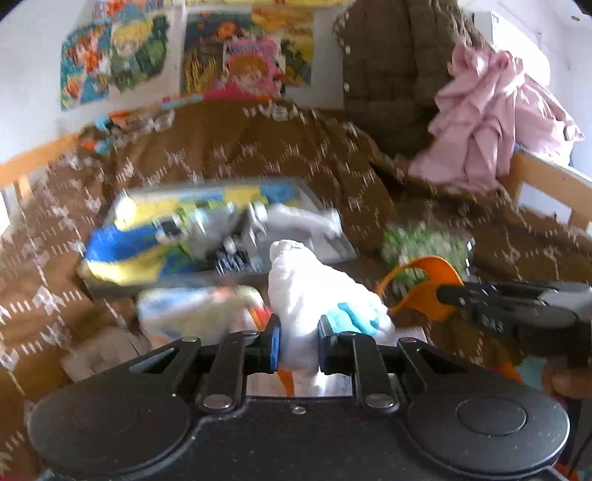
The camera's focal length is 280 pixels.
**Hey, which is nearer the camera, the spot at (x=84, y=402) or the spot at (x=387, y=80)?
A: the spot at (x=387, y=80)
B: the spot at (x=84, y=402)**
B

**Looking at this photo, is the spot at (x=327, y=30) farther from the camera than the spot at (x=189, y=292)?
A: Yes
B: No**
A

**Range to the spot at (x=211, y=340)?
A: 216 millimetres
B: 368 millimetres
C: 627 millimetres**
A

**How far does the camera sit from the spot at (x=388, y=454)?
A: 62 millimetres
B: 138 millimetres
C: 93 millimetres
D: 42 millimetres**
D

